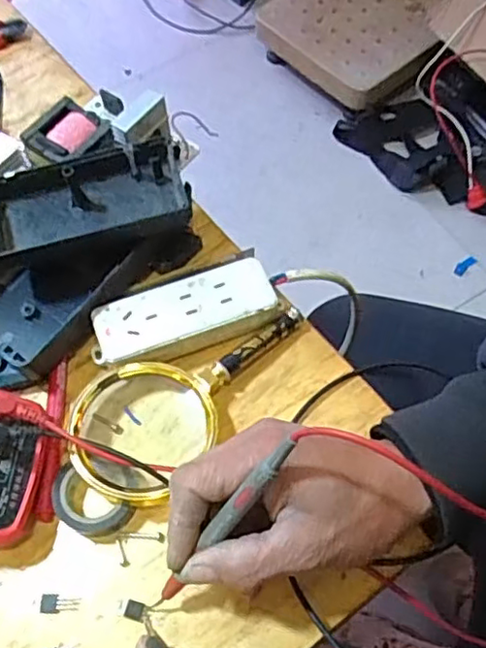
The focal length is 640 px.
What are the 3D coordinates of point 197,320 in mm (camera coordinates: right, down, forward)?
(-29, 0, 411)

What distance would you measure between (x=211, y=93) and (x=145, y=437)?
1057 millimetres

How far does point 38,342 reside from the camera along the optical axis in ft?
1.359

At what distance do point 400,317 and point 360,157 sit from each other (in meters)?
0.638

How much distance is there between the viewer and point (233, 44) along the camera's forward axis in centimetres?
138.0

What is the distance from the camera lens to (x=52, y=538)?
373 mm

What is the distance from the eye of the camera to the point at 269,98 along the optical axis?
1306 millimetres

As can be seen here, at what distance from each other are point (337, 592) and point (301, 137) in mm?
1031

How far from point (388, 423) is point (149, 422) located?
0.150 meters

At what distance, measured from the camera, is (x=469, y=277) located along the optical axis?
1.090 m

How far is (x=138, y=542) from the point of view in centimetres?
37.1

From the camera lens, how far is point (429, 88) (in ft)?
3.906

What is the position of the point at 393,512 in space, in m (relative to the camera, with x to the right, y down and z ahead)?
(0.076, 0.097, 0.316)

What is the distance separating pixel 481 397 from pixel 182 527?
6.86 inches

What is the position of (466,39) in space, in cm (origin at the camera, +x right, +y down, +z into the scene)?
(37.3, -46.9, 109.7)

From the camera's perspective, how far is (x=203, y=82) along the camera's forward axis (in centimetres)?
132.5

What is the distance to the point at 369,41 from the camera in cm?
123.6
